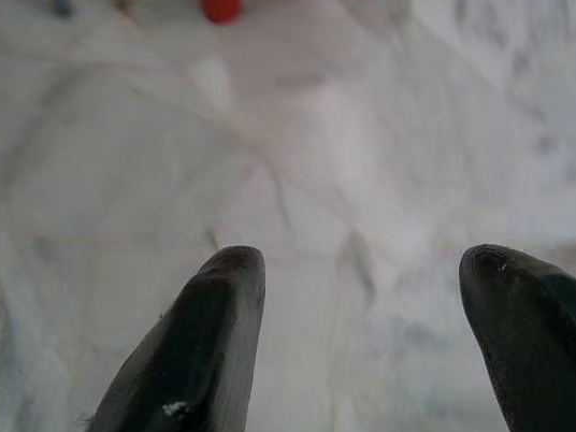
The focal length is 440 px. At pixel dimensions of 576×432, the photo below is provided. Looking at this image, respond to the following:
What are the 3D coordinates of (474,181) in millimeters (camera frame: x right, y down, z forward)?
(339, -63, 782)

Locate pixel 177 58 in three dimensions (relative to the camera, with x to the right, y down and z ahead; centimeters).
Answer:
(-21.1, -30.1, 84.0)

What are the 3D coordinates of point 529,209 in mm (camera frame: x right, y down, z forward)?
(442, -13, 783)

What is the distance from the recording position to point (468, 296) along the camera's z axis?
0.097 metres

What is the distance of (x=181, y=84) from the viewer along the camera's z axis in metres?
0.831

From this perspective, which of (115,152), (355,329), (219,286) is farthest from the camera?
(115,152)

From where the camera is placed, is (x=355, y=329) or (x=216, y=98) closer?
(x=355, y=329)

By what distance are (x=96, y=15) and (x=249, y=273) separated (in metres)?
0.938

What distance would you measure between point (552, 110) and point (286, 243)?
57.2cm

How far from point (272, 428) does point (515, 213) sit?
561 millimetres

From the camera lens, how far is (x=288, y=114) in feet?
2.661

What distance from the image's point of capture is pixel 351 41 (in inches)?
33.02

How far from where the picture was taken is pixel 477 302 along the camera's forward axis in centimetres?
9.1

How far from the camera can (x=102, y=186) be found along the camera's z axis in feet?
2.600

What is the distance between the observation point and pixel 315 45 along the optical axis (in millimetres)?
841

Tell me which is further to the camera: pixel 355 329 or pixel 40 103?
pixel 40 103

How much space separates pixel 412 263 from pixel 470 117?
31.4 cm

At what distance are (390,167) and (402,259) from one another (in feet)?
0.567

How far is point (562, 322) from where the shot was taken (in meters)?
0.062

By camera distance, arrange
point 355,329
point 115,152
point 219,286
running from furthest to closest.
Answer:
point 115,152 → point 355,329 → point 219,286

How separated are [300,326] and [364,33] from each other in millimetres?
565

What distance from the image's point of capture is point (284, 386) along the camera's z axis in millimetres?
652
